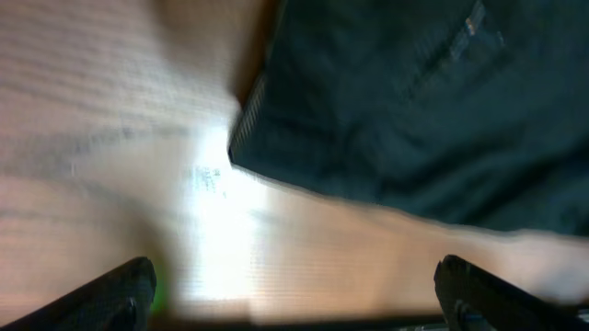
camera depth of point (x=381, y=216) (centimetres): 26.0
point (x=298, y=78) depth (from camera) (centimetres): 16.3
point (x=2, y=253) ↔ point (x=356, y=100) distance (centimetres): 24.1
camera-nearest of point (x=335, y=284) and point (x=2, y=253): point (x=2, y=253)
